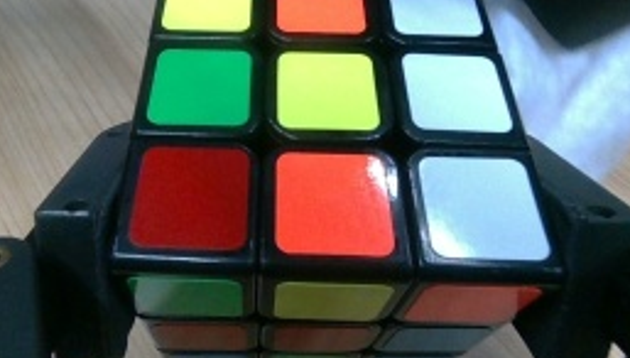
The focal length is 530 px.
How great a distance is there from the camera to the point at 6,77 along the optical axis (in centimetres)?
17.6

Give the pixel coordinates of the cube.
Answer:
[327,160]

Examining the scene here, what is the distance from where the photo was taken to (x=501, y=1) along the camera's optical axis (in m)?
0.09

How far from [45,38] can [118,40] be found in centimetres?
2.8

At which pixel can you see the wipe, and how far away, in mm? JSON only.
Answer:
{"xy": [596, 87], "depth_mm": 95}

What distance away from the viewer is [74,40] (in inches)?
7.53

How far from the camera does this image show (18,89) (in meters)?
0.17

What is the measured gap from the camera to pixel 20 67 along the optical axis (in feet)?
0.59

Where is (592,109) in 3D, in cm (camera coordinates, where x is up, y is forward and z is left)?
(1.2, 9.7, -4.8)

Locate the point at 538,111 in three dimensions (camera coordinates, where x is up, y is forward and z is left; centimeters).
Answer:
(1.2, 10.0, -4.0)

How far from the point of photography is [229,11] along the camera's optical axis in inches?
2.93

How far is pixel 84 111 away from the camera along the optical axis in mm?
174

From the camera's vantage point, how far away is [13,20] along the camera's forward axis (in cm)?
19.2
